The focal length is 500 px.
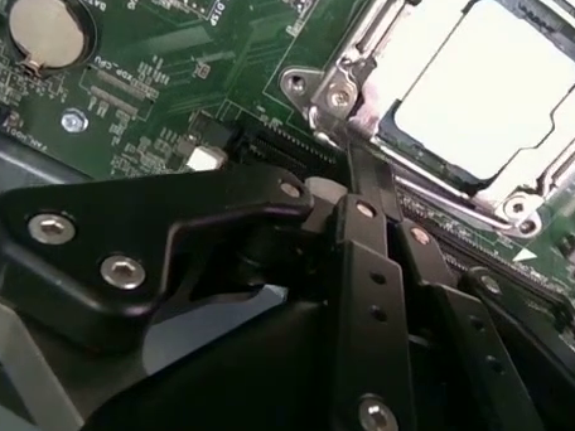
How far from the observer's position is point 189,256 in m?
0.09

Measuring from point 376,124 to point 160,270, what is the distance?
0.09 metres

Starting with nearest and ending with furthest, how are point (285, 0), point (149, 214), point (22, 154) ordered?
1. point (149, 214)
2. point (285, 0)
3. point (22, 154)

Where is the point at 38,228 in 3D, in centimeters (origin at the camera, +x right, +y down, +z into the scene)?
(-3.5, 0.2, 7.3)

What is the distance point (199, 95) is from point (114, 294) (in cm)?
9.8

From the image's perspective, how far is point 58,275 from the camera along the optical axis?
68 mm

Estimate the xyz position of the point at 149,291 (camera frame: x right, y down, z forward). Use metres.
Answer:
(-0.019, 0.011, 0.072)

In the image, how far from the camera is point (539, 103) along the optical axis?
0.14 meters

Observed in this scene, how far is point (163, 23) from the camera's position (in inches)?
5.68

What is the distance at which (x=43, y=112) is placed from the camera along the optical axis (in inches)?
6.30

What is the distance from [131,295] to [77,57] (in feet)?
0.33

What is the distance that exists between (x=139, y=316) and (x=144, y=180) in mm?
31

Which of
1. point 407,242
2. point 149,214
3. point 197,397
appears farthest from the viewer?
point 407,242

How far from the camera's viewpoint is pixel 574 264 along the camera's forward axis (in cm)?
17.9

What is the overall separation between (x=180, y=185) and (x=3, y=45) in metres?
0.09

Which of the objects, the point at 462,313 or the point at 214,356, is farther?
the point at 462,313

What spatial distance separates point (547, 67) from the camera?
135mm

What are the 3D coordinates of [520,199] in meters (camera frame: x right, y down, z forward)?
(0.077, -0.005, 0.159)

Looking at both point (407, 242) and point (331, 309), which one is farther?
point (407, 242)

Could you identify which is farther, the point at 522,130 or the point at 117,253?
the point at 522,130

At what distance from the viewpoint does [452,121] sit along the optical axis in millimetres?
145

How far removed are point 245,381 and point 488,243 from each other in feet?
0.43

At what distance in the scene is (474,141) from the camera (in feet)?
0.49
